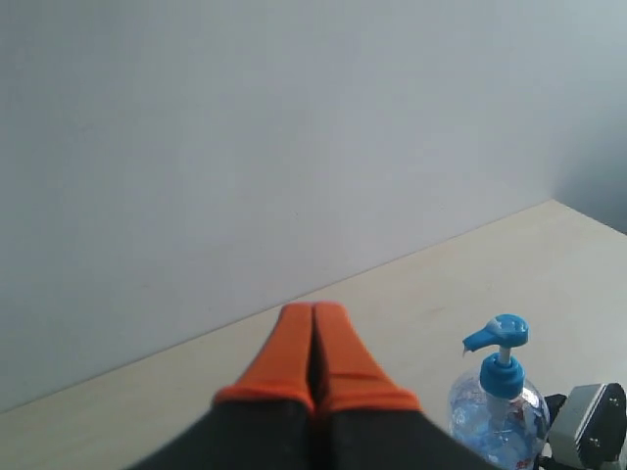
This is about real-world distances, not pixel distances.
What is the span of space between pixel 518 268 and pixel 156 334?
62.7 centimetres

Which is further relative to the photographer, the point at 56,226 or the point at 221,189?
the point at 221,189

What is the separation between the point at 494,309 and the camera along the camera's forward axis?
78.3cm

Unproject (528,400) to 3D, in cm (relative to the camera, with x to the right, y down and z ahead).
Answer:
(18.8, 16.3, 42.3)

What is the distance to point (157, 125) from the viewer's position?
570 millimetres

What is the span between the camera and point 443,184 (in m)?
0.88

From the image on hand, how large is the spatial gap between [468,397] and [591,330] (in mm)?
400

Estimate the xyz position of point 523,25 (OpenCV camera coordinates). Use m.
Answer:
(0.345, -0.306, 0.796)

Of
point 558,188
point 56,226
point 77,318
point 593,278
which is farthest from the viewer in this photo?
point 558,188

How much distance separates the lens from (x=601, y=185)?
1.17 metres

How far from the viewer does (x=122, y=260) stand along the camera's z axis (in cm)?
62.9

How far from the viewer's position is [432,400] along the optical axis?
2.095 feet

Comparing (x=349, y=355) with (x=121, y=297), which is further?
(x=121, y=297)

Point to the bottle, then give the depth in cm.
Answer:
(499, 401), 42.6 cm

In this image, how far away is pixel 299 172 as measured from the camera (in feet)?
2.31

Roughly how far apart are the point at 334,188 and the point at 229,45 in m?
0.28

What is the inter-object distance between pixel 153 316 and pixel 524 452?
19.55 inches

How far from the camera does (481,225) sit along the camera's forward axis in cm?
99.8
